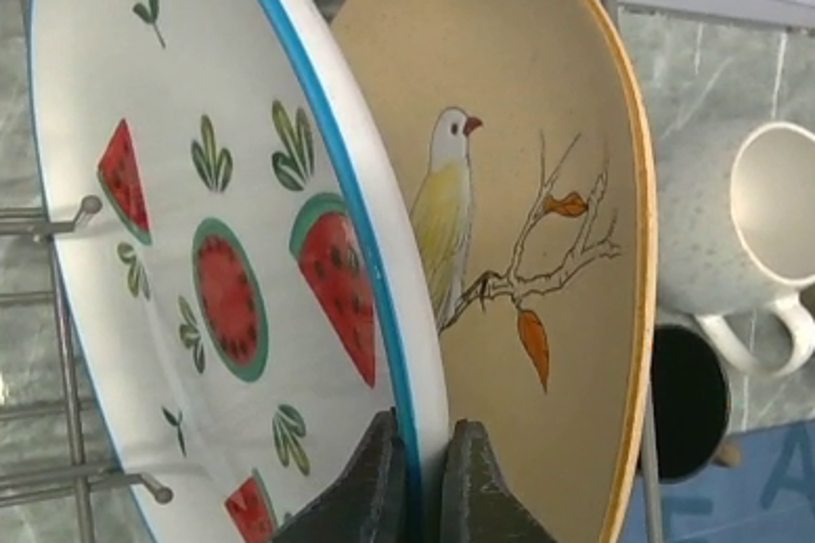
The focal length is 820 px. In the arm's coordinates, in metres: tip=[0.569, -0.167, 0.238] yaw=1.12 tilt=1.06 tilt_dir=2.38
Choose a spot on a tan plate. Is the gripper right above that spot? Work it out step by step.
Tan plate: pixel (485, 55)
Going straight down, the gripper lands at: (354, 432)
Offset right in the picture ≈ 0.033 m
Offset up in the picture ≈ 0.097 m
Picture right, in the arm's axes = (cos(yaw), sin(yaw)) = (cos(1.12), sin(1.12)) = (0.436, 0.900)
Picture up, in the arm's axes = (-sin(yaw), cos(yaw)) = (-0.900, 0.436)
Move = offset right × picture right + offset up × picture up = 0.033 × (0.436, 0.900) + 0.097 × (-0.900, 0.436) = (-0.073, 0.072) m
Goal = tip + move = (0.569, -0.167) + (-0.073, 0.072) = (0.496, -0.095) m
Distance to move = √((-0.073)² + 0.072²) = 0.103 m
Lined up (within 0.02 m)? 0.103 ≥ 0.02, so no
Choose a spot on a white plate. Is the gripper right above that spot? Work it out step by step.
White plate: pixel (195, 101)
Going straight down, the gripper lands at: (354, 432)
Offset right in the picture ≈ -0.035 m
Offset up in the picture ≈ 0.077 m
Picture right, in the arm's axes = (cos(yaw), sin(yaw)) = (cos(1.12), sin(1.12)) = (0.436, 0.900)
Picture up, in the arm's axes = (-sin(yaw), cos(yaw)) = (-0.900, 0.436)
Move = offset right × picture right + offset up × picture up = -0.035 × (0.436, 0.900) + 0.077 × (-0.900, 0.436) = (-0.085, 0.002) m
Goal = tip + move = (0.569, -0.167) + (-0.085, 0.002) = (0.484, -0.165) m
Distance to move = √((-0.085)² + 0.002²) = 0.085 m
Lined up (within 0.02 m)? 0.085 ≥ 0.02, so no
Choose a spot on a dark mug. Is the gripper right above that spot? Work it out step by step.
Dark mug: pixel (690, 386)
Going straight down, the gripper lands at: (354, 432)
Offset right in the picture ≈ 0.192 m
Offset up in the picture ≈ 0.019 m
Picture right, in the arm's axes = (cos(yaw), sin(yaw)) = (cos(1.12), sin(1.12)) = (0.436, 0.900)
Picture up, in the arm's axes = (-sin(yaw), cos(yaw)) = (-0.900, 0.436)
Move = offset right × picture right + offset up × picture up = 0.192 × (0.436, 0.900) + 0.019 × (-0.900, 0.436) = (0.067, 0.181) m
Goal = tip + move = (0.569, -0.167) + (0.067, 0.181) = (0.636, 0.014) m
Distance to move = √(0.067² + 0.181²) = 0.193 m
Lined up (within 0.02 m)? 0.193 ≥ 0.02, so no
